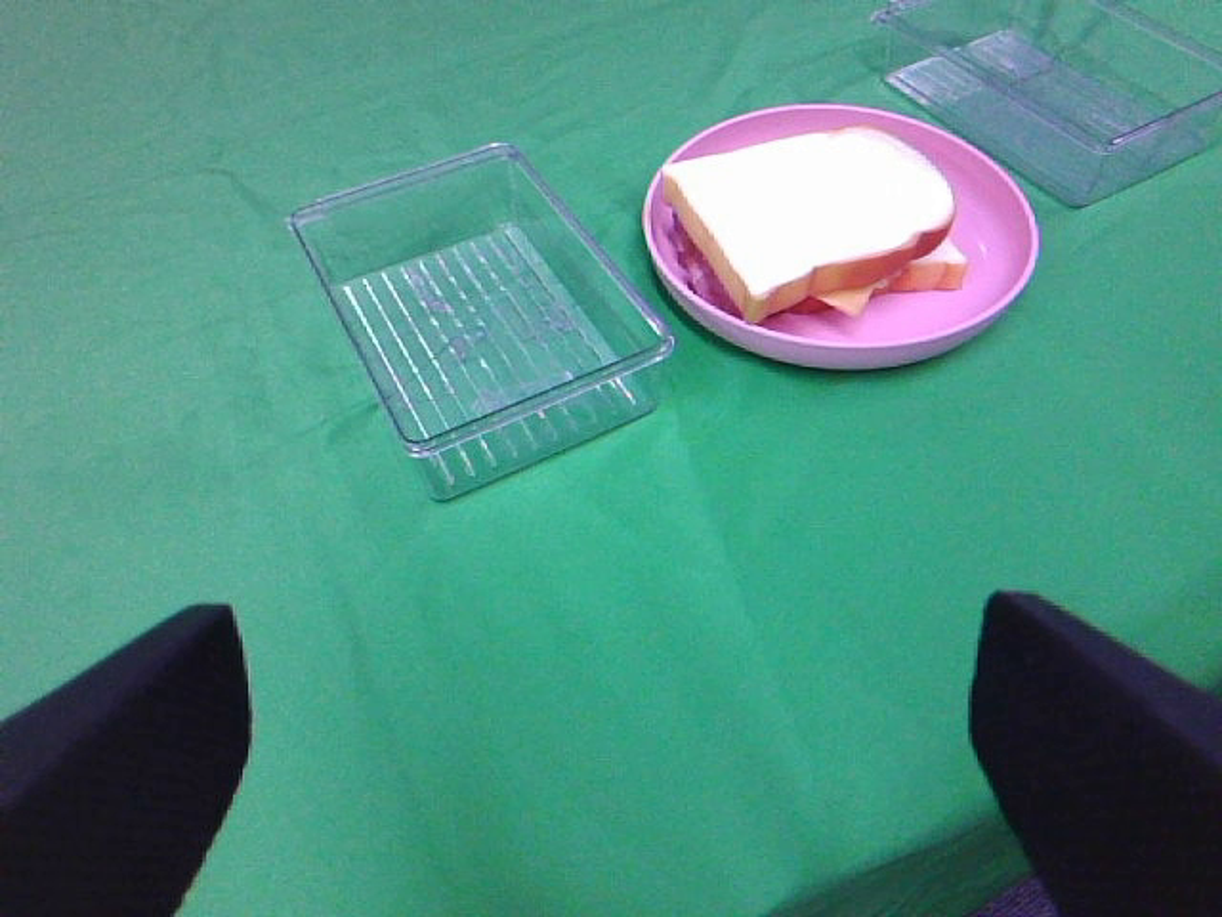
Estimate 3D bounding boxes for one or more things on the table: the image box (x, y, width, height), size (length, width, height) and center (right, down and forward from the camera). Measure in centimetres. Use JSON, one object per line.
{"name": "clear plastic container", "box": [288, 143, 386, 356], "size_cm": [19.1, 13.2, 4.7], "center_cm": [-6.8, -7.8, 48.7]}

